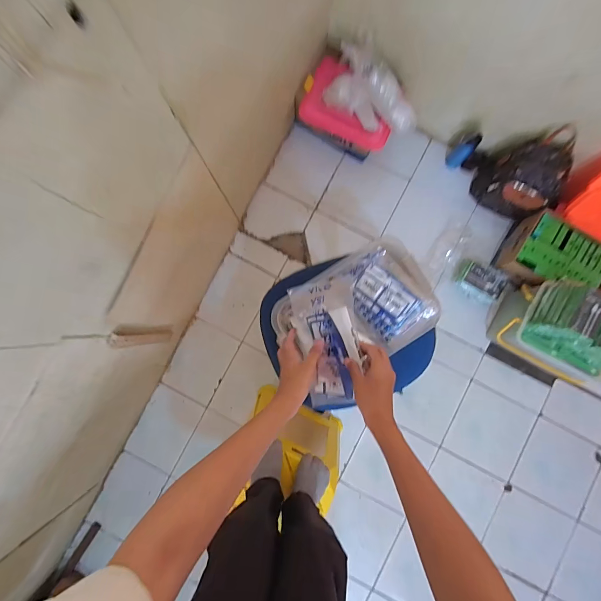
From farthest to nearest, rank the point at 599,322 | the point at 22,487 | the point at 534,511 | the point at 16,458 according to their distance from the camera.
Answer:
the point at 534,511
the point at 599,322
the point at 22,487
the point at 16,458

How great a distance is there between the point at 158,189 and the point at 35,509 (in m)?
0.887

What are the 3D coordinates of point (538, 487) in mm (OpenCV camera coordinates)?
(890, 701, 1241)

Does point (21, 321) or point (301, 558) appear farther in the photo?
point (21, 321)

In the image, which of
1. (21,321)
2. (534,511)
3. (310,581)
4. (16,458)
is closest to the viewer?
(310,581)

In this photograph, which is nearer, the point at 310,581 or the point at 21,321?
the point at 310,581

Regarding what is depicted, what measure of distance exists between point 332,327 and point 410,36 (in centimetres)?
111.1

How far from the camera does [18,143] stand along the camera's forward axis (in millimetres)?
414

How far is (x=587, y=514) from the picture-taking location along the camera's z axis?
1.225 meters

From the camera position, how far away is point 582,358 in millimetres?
1080

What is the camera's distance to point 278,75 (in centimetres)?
103.0

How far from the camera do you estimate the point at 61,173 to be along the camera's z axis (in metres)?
0.491

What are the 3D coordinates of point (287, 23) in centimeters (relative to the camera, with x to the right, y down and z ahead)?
(-3.5, -76.8, 92.0)

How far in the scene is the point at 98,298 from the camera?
0.707 m

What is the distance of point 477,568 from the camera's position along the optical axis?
0.953 feet

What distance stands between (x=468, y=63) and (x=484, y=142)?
0.267 m

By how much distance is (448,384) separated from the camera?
4.232ft

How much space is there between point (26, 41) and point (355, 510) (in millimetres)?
1527

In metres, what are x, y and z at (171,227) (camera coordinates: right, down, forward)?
(-0.324, -0.184, 0.835)

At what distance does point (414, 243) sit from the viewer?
4.332ft

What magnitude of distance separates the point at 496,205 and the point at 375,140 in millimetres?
528

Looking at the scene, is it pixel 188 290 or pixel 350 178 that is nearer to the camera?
pixel 188 290

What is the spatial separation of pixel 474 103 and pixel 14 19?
1.254m
